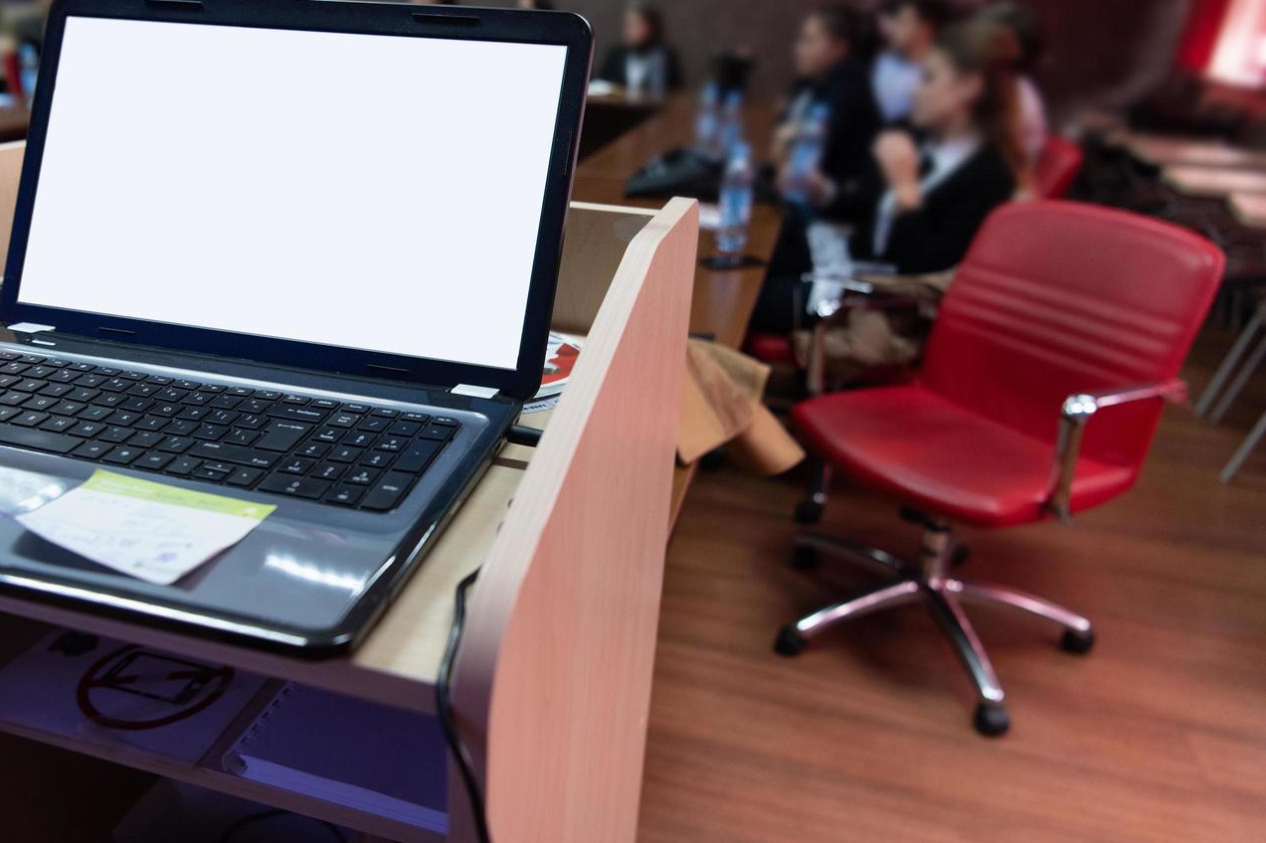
The distance between the lens and the plastic water bottle seen at [735, 202] is one hundred eighty-five centimetres.
Taking depth into account, the chair seat cushion seen at [945, 455] and the plastic water bottle seen at [735, 202] are sixty centimetres apart.
The range from the camera to the white paper with handwriting seen at [144, 526] is fifty-nine centimetres.
Relative to the camera, the chair seat cushion sits at a depth of one hundred forty-eight centimetres.
The white paper with handwriting seen at [144, 526] and the black laptop lid seen at [300, 181] sit about thirty centimetres from each other.
Of the black laptop lid and point [1124, 747], the one sitting further away is point [1124, 747].
Point [1003, 384] appears at a camera distance of one hundred sixty centimetres.
In this image, the depth of point [957, 213] is roughly two hundred one centimetres.
